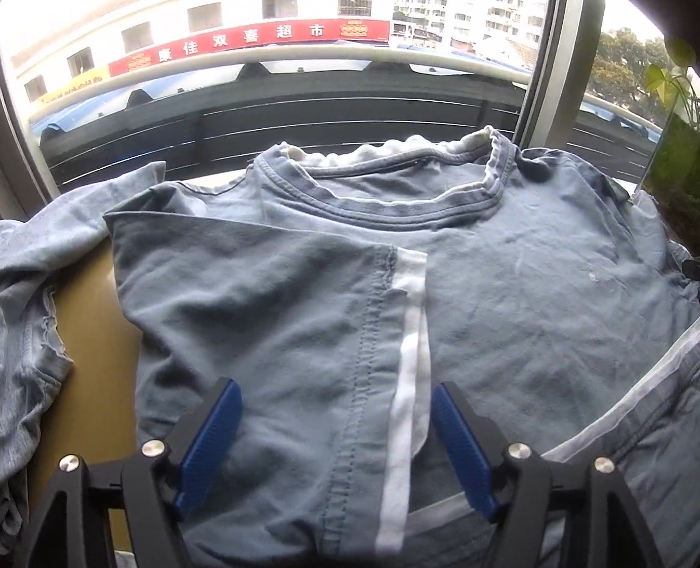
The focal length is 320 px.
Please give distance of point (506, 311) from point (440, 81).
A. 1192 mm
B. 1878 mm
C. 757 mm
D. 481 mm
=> D
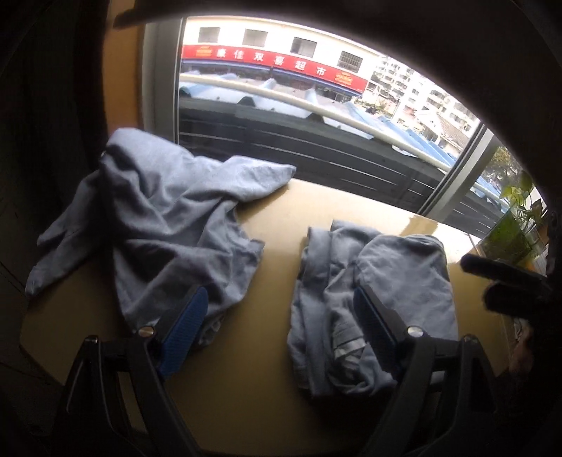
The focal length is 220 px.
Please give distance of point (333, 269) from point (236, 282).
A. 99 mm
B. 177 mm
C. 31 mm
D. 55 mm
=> A
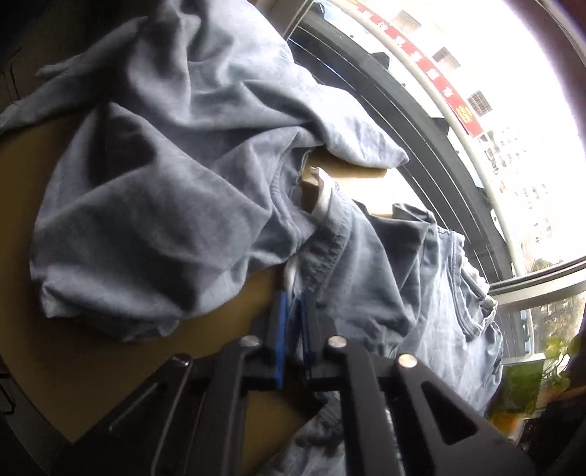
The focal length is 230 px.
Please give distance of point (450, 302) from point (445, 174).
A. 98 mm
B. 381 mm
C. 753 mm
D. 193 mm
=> B
